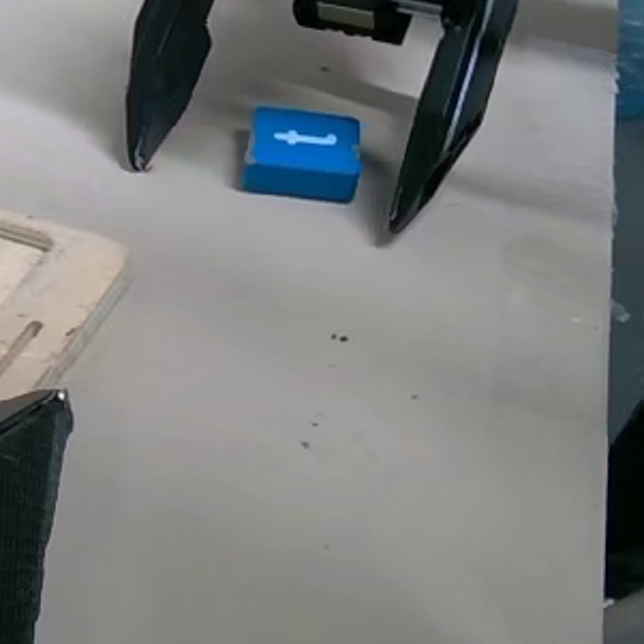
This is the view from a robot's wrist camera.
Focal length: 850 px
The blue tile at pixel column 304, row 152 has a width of 3.0 centimeters.
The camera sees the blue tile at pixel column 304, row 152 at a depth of 22.6 centimeters.
